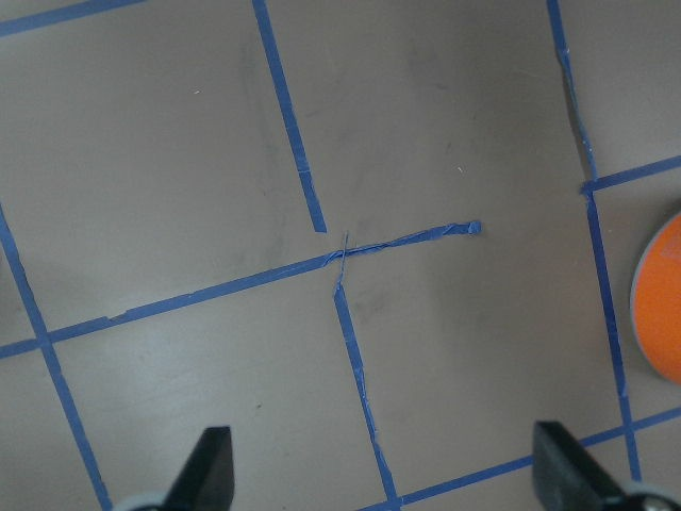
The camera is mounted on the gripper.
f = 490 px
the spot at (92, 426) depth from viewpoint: 0.428 meters
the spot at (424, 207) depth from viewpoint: 0.426 meters
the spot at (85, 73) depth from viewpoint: 0.383 meters
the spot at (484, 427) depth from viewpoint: 0.464 meters
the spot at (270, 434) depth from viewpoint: 0.444 meters
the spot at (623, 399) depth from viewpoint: 0.474 meters
